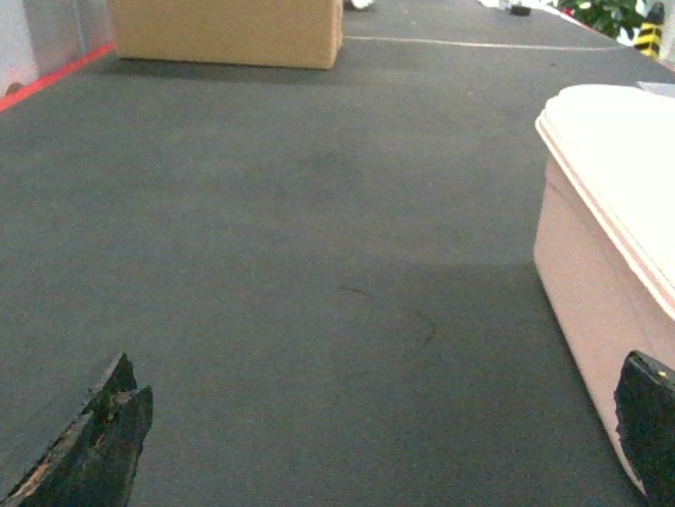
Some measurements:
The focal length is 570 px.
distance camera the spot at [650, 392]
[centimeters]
9 centimeters
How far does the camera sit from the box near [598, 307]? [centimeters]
36 centimeters
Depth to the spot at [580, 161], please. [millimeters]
363 millimeters
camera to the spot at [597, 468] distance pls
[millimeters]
343 millimeters
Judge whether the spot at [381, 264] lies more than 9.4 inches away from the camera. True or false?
true
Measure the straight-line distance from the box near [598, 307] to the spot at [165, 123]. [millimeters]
690 millimeters
